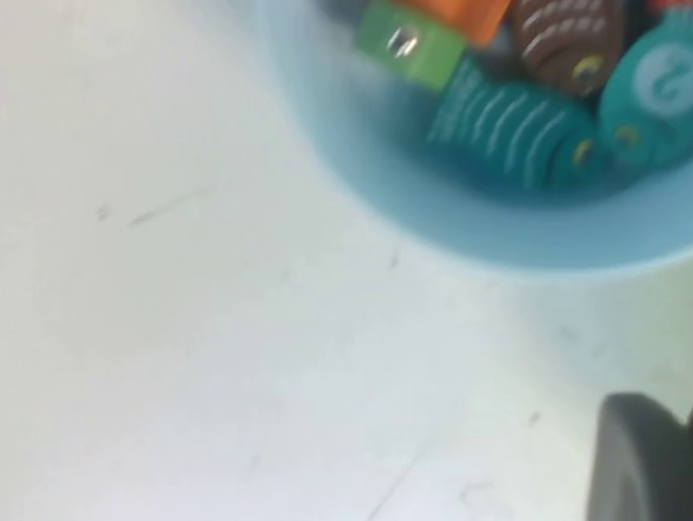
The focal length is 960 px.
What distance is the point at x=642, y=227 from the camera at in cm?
20.4 centimetres
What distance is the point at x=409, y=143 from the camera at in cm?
23.5 centimetres
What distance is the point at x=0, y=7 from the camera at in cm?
26.2 centimetres
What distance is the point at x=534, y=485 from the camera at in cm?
25.9 centimetres
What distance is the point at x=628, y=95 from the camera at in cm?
21.7 centimetres
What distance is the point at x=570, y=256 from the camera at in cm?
20.3 centimetres
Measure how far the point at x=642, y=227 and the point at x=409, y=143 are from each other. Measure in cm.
6.0 centimetres
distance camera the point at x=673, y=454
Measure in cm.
9.7 centimetres
